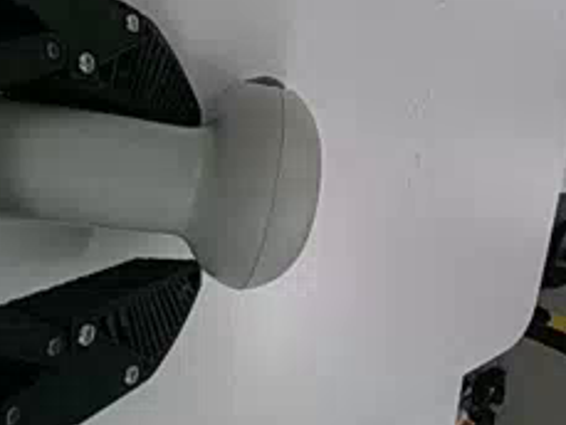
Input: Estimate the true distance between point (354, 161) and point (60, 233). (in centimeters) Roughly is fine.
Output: 14 centimeters
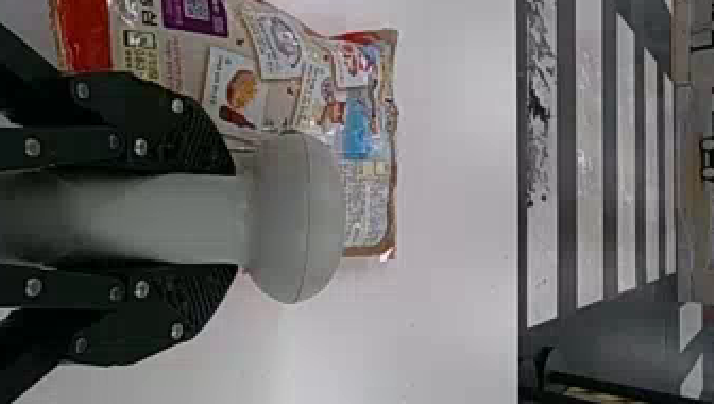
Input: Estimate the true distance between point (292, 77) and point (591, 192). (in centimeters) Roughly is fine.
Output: 326 centimeters
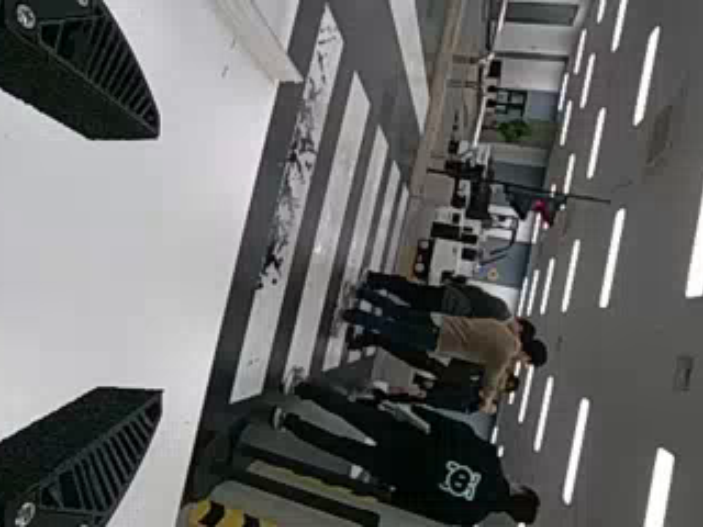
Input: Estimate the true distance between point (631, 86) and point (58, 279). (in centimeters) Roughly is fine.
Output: 816 centimeters
